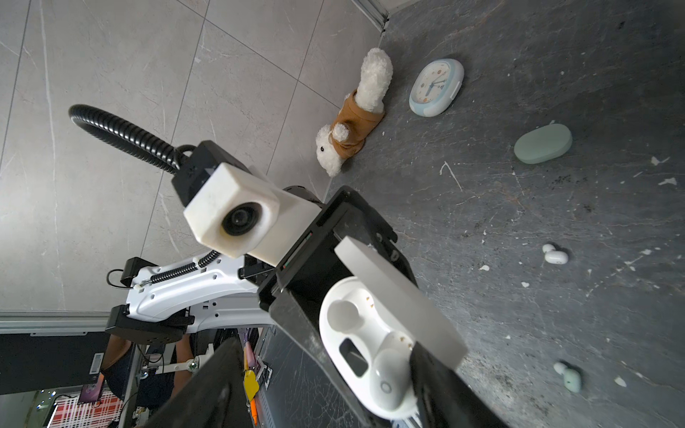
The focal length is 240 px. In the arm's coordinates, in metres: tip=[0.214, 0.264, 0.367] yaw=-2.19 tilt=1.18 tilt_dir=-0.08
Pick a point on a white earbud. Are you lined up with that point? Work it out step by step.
White earbud: pixel (557, 257)
Going straight down, the gripper lands at: (362, 349)
Gap right in the image ≈ 0.041 m
Gap up in the image ≈ 0.086 m
Image right, in the arm's axes = (cos(yaw), sin(yaw)) = (cos(-2.19), sin(-2.19)) = (-0.580, -0.814)
Image up, in the arm's axes = (-sin(yaw), cos(yaw)) = (0.814, -0.580)
Move = gap right · image right + gap up · image up = 0.041 · (-0.580, -0.814) + 0.086 · (0.814, -0.580) = (0.046, -0.083) m
Target = tip + move = (0.214, 0.264) + (0.046, -0.083) = (0.260, 0.181) m
Distance to move = √(0.046² + (-0.083)²) = 0.095 m
Lined up (within 0.02 m)? 0.095 ≥ 0.02, so no
